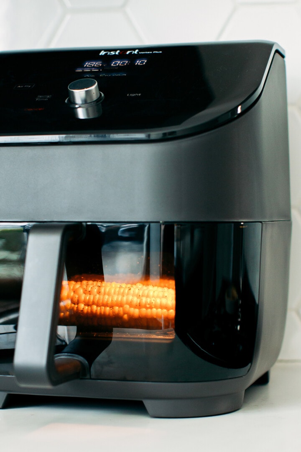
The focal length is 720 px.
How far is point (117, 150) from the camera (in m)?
0.630
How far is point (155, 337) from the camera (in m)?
0.645
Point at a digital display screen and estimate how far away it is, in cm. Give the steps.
Location: (110, 63)
Edge pixels: (75, 70), (146, 60)
Apparent size = sqrt((146 - 75)**2 + (70 - 60)**2) = 72 px
Actual size ~ 7.5 cm
Distance = focal length * actual size / apparent size = 720 * 7.5 / 72 = 75.0 cm
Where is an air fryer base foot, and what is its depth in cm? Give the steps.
Location: (193, 406)
Edge pixels: (146, 409), (242, 402)
Apparent size = sqrt((242 - 146)**2 + (409 - 402)**2) = 96 px
Actual size ~ 8.8 cm
Distance = focal length * actual size / apparent size = 720 * 8.8 / 96 = 66.0 cm
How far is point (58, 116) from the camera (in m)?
0.665
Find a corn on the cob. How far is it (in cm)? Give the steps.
Location: (117, 304)
Edge pixels: (60, 301), (174, 306)
Apparent size = sqrt((174 - 60)**2 + (306 - 301)**2) = 114 px
Actual size ~ 10.4 cm
Distance = focal length * actual size / apparent size = 720 * 10.4 / 114 = 65.7 cm
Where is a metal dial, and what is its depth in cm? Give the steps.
Location: (83, 91)
Edge pixels: (69, 94), (98, 88)
Apparent size = sqrt((98 - 69)**2 + (94 - 88)**2) = 30 px
Actual size ~ 2.8 cm
Distance = focal length * actual size / apparent size = 720 * 2.8 / 30 = 67.2 cm
